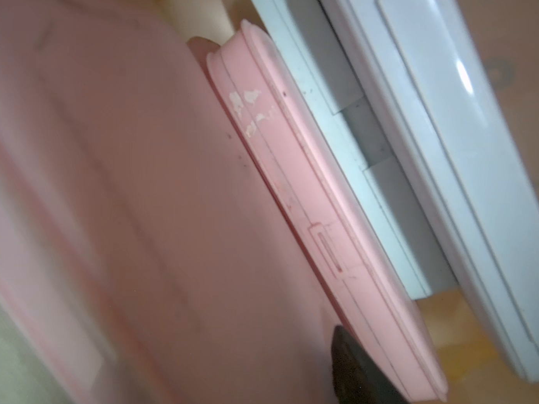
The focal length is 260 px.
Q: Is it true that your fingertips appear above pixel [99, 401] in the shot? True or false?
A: True
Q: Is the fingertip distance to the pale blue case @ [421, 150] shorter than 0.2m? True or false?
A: True
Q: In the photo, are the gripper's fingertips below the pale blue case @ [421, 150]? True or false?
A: True
